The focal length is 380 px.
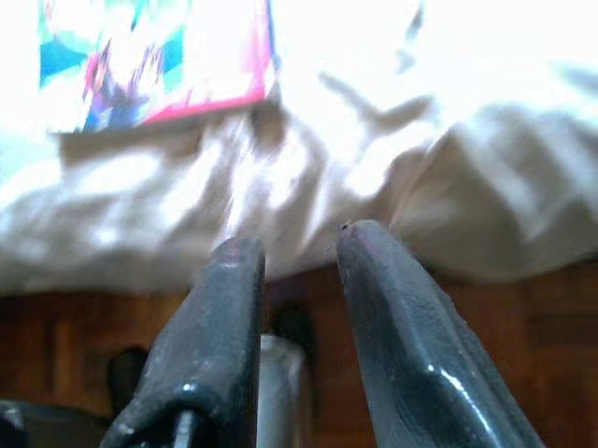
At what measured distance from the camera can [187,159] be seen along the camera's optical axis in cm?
24.4

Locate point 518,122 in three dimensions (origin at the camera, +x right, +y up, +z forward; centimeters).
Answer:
(13.4, 5.9, 21.9)

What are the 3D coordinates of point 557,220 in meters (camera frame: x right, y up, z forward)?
(0.184, 0.000, 0.256)

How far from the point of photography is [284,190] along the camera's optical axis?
24.6cm

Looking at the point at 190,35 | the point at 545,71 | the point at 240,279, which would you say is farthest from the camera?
the point at 190,35

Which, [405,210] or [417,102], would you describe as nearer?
[417,102]

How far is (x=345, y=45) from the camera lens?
225 mm

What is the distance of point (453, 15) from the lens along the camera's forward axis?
0.718 ft

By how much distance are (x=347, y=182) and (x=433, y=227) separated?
0.077 m

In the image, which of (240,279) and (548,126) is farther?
(548,126)

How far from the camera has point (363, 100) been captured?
0.226 m

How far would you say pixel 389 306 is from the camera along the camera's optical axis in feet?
0.209

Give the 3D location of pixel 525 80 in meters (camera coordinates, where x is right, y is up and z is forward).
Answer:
(0.135, 0.082, 0.214)

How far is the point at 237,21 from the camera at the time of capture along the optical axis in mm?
236

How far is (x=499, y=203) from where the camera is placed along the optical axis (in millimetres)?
250

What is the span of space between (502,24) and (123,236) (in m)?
0.286

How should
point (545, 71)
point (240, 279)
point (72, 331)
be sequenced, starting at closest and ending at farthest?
point (240, 279) → point (545, 71) → point (72, 331)

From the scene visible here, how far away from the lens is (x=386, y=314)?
0.211 feet

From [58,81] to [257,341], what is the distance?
10.46 inches

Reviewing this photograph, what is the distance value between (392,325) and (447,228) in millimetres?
228

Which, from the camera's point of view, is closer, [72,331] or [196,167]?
[196,167]

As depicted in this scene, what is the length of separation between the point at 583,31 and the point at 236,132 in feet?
0.695

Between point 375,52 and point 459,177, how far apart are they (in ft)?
0.314
